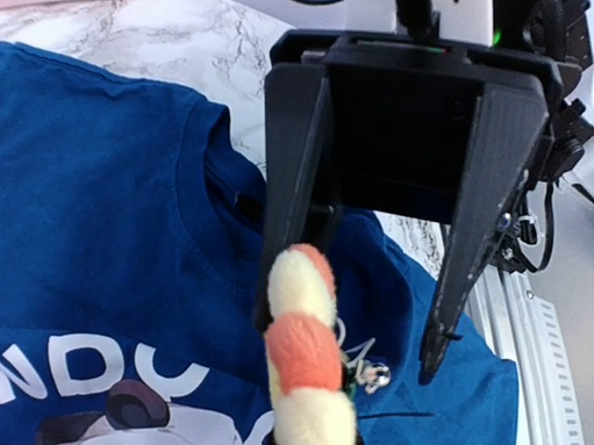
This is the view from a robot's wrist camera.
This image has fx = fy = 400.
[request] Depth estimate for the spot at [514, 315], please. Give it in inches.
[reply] 12.2 in, roughly.
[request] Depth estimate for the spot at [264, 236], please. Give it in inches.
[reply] 3.9 in, roughly.
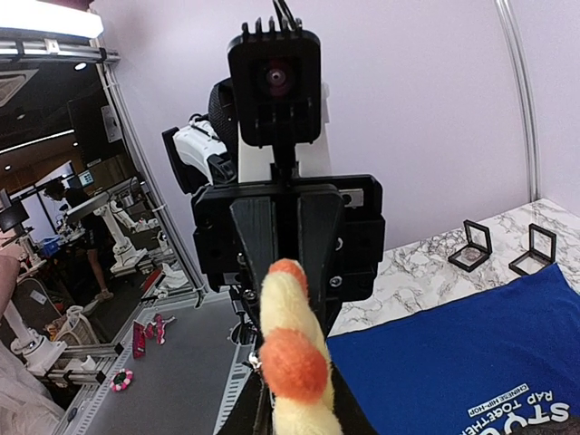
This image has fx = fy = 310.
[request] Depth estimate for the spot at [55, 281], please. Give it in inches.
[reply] 107.3 in, roughly.
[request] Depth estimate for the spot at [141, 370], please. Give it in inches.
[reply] 24.8 in, roughly.
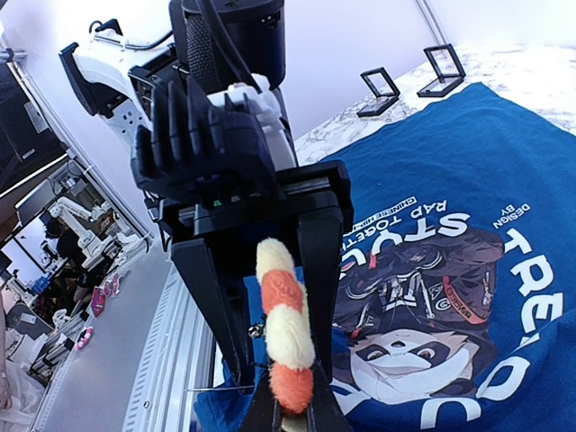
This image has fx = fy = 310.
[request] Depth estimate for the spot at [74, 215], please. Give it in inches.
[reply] 47.4 in, roughly.
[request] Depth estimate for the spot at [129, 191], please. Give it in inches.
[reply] 31.6 in, roughly.
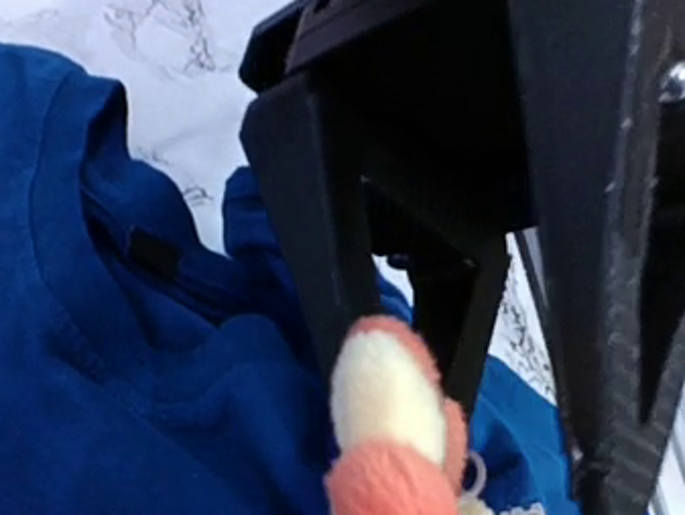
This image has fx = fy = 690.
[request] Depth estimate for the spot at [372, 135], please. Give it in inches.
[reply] 5.3 in, roughly.
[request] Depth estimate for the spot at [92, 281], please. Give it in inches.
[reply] 6.9 in, roughly.
